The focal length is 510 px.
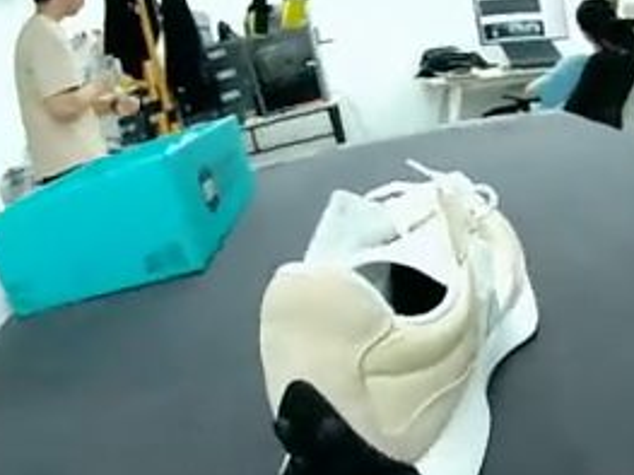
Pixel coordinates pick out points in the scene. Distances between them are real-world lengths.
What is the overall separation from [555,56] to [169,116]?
7.670 ft

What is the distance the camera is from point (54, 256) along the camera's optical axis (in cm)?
57.4

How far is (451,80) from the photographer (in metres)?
2.603

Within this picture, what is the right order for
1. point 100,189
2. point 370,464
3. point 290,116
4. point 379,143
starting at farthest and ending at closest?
point 290,116
point 379,143
point 100,189
point 370,464

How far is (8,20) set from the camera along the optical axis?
3.185 meters

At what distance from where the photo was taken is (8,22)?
3.194 meters

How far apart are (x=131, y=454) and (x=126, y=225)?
0.321m

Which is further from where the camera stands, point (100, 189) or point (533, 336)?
point (100, 189)

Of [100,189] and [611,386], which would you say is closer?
[611,386]

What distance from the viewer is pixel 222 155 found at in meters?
0.742

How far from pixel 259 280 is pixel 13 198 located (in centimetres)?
328.2

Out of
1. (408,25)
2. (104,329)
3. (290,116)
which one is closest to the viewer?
(104,329)

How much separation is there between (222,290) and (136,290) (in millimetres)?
138

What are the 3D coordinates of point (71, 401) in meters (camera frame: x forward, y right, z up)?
(0.368, -0.205, -0.126)

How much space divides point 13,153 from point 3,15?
115.2 cm

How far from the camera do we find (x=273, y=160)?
3.411 m

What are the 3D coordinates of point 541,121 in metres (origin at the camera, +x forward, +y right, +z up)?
(0.961, 0.451, 0.250)

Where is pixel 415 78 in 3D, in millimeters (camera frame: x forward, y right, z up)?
(2961, 574, 978)

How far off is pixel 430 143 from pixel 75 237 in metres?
0.655

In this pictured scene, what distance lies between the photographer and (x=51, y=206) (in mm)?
550

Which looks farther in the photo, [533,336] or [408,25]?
[408,25]

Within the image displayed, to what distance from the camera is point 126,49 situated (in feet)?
7.771

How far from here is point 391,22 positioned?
2979 millimetres
